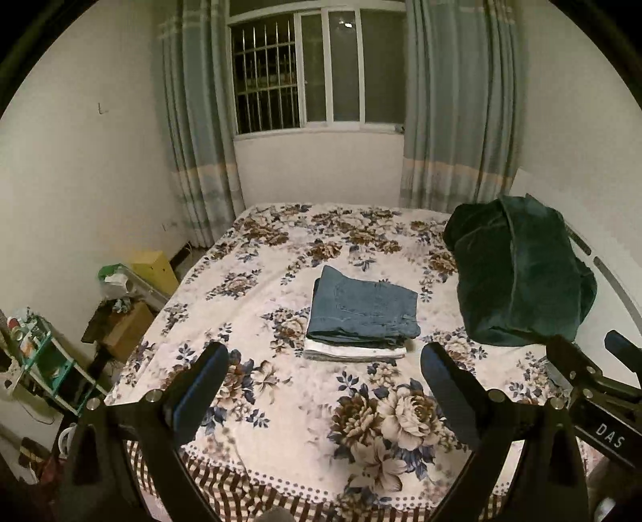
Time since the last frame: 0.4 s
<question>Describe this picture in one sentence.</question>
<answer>A bedroom with a floral-covered bed holding a stack of folded clothes and a dark green bundle of fabric, with dark gripper parts in the foreground and a curtained window behind.</answer>
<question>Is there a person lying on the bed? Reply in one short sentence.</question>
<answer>No, nobody is lying on the bed.</answer>
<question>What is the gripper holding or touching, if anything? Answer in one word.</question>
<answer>Nothing</answer>
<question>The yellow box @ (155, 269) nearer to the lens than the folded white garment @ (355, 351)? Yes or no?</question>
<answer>No.</answer>
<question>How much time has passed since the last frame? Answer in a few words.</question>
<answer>0.4 seconds</answer>
